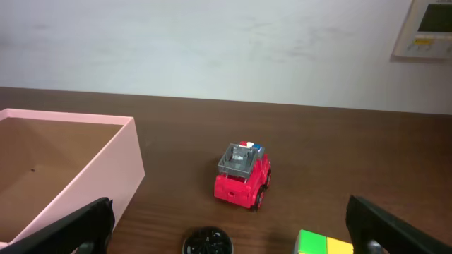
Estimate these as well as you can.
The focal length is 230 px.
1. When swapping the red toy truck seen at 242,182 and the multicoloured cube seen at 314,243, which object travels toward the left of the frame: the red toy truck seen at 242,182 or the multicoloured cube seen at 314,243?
the multicoloured cube
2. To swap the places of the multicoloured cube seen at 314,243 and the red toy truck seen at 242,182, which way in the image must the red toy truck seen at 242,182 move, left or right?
right
